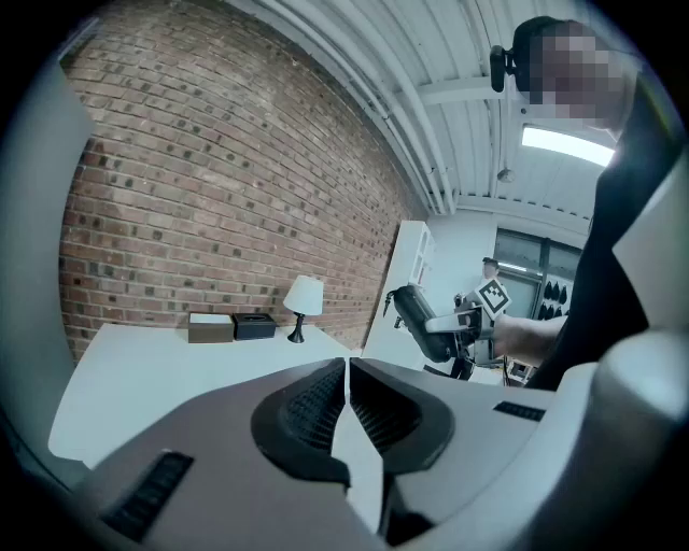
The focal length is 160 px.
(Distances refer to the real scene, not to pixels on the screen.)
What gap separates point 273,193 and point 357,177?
729 millimetres

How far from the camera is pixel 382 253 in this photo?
1.712 meters

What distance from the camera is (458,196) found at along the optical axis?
7.225ft

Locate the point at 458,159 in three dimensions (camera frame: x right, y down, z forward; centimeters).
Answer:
(148.4, -151.4, 159.7)

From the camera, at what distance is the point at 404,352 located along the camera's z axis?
156.1cm

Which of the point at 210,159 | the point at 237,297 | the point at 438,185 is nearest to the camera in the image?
the point at 210,159

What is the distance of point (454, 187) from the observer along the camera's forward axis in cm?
215.6

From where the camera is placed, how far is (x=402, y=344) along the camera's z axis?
158.1 centimetres

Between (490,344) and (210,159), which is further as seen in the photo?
(210,159)

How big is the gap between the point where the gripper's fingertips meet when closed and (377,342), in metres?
1.804

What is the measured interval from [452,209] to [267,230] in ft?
8.563

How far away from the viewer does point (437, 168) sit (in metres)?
1.565

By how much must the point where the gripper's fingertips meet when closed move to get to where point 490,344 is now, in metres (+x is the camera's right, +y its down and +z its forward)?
(0.267, 0.078, 0.121)

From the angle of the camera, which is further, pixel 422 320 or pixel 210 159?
pixel 210 159

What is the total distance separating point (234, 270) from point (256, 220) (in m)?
0.279

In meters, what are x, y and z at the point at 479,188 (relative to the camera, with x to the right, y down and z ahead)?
(2.132, -1.369, 1.943)

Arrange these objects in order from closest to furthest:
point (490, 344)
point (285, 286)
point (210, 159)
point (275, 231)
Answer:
point (490, 344) → point (210, 159) → point (275, 231) → point (285, 286)

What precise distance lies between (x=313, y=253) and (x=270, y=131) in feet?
2.505

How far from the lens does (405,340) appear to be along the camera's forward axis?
1567mm

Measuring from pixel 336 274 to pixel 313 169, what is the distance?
0.765 m

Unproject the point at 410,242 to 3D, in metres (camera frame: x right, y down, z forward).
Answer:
(0.714, -0.354, 1.659)

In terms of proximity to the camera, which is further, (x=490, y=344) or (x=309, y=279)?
(x=309, y=279)

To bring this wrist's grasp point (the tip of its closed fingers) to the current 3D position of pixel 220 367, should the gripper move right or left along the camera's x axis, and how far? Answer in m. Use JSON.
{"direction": "left", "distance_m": 0.470}

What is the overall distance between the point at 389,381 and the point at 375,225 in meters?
1.551

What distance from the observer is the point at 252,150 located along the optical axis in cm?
62.1

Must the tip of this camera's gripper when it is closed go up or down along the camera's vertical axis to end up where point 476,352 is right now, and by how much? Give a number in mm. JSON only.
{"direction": "down", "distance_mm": 89}

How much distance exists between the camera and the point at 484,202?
6.698ft
